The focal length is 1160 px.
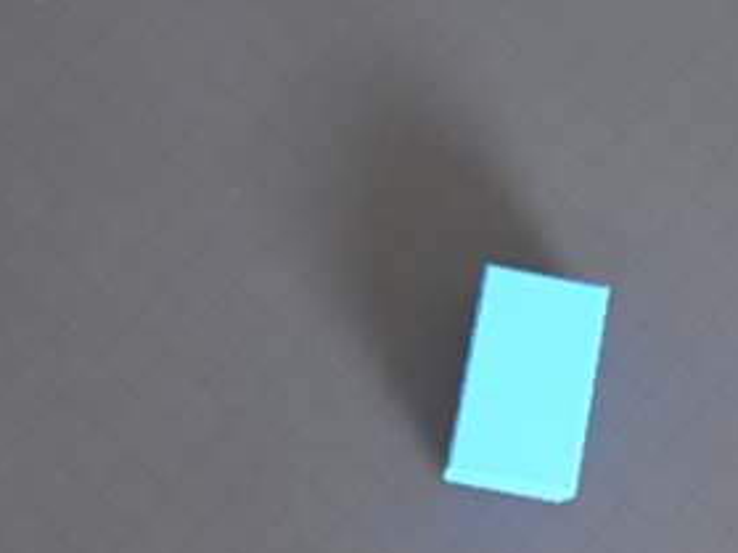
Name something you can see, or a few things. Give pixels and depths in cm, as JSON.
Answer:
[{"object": "block", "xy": [527, 384], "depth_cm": 38.7}]

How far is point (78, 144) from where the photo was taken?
464 millimetres

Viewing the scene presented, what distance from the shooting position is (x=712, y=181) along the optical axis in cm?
44.9

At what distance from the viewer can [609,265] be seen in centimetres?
44.3

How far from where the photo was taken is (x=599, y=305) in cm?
39.2
